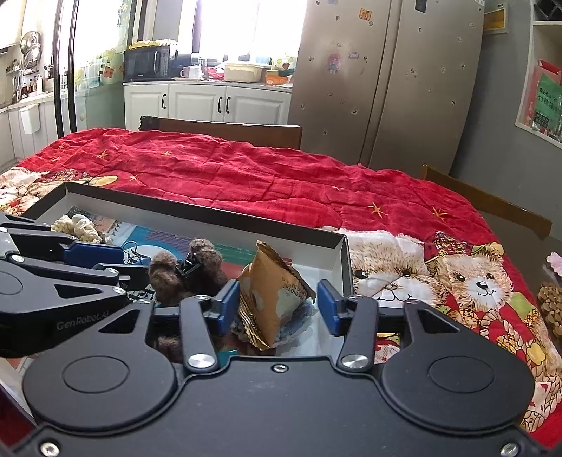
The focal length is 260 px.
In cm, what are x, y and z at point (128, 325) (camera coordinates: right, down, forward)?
(-5.1, 3.5, 7.2)

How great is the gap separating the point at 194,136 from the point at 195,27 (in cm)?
198.5

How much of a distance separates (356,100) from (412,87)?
29.6 centimetres

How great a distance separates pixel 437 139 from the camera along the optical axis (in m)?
1.11

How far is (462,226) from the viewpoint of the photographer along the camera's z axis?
1.090ft

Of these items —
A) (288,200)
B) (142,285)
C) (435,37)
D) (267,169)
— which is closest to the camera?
(142,285)

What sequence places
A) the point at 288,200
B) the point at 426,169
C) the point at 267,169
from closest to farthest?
1. the point at 288,200
2. the point at 267,169
3. the point at 426,169

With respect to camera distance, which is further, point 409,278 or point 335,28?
point 335,28

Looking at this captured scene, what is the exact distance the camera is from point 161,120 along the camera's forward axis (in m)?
0.63

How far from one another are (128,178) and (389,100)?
116.9 centimetres

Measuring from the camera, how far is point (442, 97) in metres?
1.00

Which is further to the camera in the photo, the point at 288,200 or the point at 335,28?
the point at 335,28

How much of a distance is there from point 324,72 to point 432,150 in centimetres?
66.9

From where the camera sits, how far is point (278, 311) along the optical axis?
0.13 meters

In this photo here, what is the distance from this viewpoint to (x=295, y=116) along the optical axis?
121.0cm

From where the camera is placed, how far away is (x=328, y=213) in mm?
317

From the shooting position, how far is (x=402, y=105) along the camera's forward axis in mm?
1074

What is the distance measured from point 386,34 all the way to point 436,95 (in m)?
0.38

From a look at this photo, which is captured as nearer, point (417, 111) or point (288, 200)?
point (288, 200)

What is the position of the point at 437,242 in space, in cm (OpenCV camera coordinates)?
(20.3, 2.7, 29.2)

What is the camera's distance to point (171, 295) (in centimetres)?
14.6

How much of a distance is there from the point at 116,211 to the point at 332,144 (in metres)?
1.16

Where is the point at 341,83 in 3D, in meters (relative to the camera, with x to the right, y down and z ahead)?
(0.291, -0.648, 1.083)
